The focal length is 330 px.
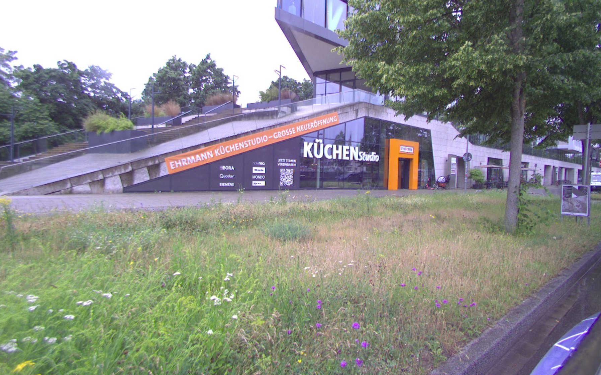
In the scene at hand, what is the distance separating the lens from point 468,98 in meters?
8.38

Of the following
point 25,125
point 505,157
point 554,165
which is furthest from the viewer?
point 554,165

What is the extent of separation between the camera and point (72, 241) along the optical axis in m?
4.62

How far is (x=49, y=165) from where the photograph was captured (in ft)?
44.9

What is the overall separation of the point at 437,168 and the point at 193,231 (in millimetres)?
30596

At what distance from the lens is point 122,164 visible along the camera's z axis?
14.9 m

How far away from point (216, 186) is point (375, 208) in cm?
969

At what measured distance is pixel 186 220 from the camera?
21.9 ft

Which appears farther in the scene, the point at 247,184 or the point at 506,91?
the point at 247,184

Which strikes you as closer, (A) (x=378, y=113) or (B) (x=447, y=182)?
(A) (x=378, y=113)

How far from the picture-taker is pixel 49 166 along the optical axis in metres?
13.7

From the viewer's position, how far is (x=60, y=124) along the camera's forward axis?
1367 inches

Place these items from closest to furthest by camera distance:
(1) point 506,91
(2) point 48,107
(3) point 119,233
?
(3) point 119,233 → (1) point 506,91 → (2) point 48,107

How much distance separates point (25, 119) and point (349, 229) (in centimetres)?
3769

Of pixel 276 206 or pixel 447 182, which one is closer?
pixel 276 206

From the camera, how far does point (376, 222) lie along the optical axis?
820 cm

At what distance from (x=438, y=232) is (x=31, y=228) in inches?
288

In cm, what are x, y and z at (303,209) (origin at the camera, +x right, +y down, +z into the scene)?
(9, 60, 954)

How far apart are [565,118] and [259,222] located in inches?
608

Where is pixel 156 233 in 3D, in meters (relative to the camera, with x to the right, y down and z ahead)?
(-2.15, 0.66, 4.96)

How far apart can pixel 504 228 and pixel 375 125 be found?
38159 millimetres

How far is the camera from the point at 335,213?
30.5 feet

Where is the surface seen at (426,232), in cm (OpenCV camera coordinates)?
(239, 83, 634)
